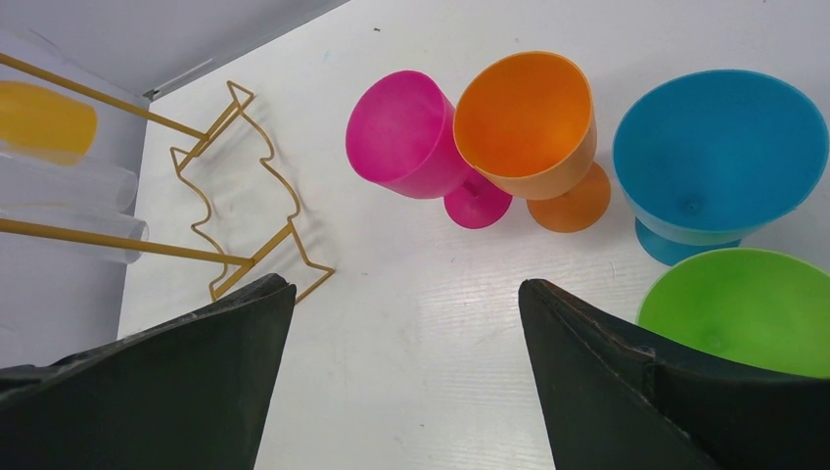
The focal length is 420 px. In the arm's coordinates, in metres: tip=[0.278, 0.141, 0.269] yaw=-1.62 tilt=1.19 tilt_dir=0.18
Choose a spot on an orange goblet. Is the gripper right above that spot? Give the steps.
Orange goblet: pixel (526, 124)
Where the gripper would land: (556, 321)
Gap right in the image ≈ 0.010 m (measured parallel to the ground, though from here the point appears left of the landing spot)
Gap up in the image ≈ 0.136 m
Image right, in the arm's axes = (cos(yaw), sin(yaw)) = (cos(-1.62), sin(-1.62)) = (-0.049, -0.999)
Image up, in the arm's axes = (-sin(yaw), cos(yaw)) = (0.999, -0.049)
Move = gap right × image right + gap up × image up = 0.010 × (-0.049, -0.999) + 0.136 × (0.999, -0.049) = (0.135, -0.017) m
New position = tip + move = (0.278, 0.141) + (0.135, -0.017) = (0.413, 0.124) m
Length of the move = √(0.135² + (-0.017)²) = 0.136 m
Lined up (within 0.02 m)? 0.136 ≥ 0.02, so no
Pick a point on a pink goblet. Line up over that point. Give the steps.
Pink goblet: pixel (401, 151)
Where the gripper would land: (556, 321)
Gap right in the image ≈ -0.091 m
Gap up in the image ≈ 0.134 m
Image right, in the arm's axes = (cos(yaw), sin(yaw)) = (cos(-1.62), sin(-1.62)) = (-0.049, -0.999)
Image up, in the arm's axes = (-sin(yaw), cos(yaw)) = (0.999, -0.049)
Move = gap right × image right + gap up × image up = -0.091 × (-0.049, -0.999) + 0.134 × (0.999, -0.049) = (0.138, 0.084) m
New position = tip + move = (0.278, 0.141) + (0.138, 0.084) = (0.416, 0.225) m
Length of the move = √(0.138² + 0.084²) = 0.162 m
Lined up before the move (within 0.02 m)? 0.162 ≥ 0.02, so no
